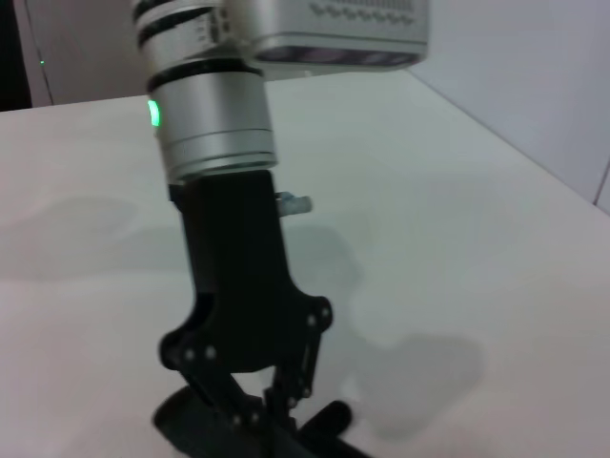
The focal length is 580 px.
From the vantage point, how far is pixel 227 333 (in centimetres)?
24.3

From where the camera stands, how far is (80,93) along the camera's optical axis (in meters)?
1.932

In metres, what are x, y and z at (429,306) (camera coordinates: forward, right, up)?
(0.441, 0.090, -0.058)

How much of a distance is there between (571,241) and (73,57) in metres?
1.763

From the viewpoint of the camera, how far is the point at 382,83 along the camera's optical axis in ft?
2.587

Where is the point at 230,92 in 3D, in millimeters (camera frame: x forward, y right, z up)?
(237, -33, 57)

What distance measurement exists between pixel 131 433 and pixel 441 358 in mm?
207

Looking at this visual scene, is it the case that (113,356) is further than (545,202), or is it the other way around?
(545,202)

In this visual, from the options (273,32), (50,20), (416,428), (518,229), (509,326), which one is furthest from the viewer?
(50,20)

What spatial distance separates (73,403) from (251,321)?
0.591 ft

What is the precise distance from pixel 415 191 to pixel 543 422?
0.268 meters

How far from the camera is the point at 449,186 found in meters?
0.582

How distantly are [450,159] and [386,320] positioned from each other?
262 millimetres

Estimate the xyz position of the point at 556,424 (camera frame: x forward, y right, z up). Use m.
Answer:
(0.360, 0.151, -0.120)

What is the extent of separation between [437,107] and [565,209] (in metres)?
0.238

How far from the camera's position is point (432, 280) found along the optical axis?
467 millimetres

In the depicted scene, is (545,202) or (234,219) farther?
(545,202)

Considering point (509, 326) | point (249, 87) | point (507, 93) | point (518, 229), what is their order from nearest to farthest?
point (249, 87), point (509, 326), point (518, 229), point (507, 93)

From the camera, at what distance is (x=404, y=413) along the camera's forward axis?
363 mm

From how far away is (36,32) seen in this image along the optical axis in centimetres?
179.1

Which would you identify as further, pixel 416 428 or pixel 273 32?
pixel 416 428

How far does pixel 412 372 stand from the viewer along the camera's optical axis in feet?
1.279

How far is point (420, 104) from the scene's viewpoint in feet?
2.421
